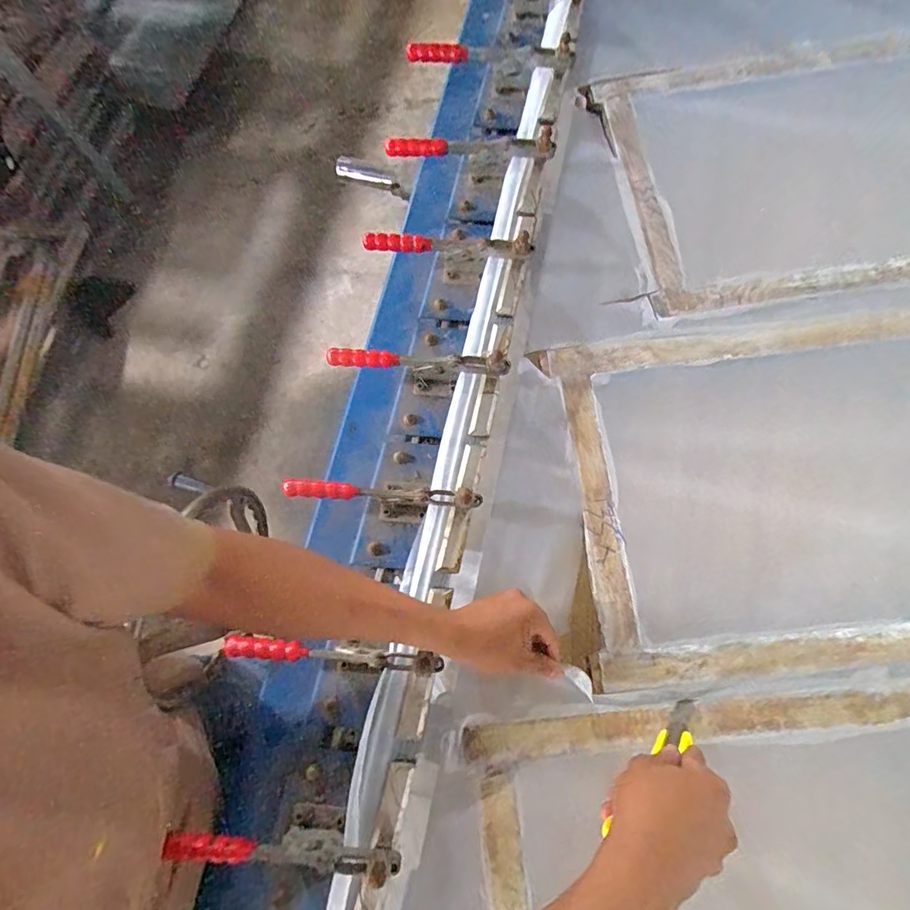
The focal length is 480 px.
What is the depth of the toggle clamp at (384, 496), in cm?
53.3
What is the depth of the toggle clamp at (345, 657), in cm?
49.4
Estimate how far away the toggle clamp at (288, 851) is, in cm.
45.2
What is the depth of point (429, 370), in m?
0.55
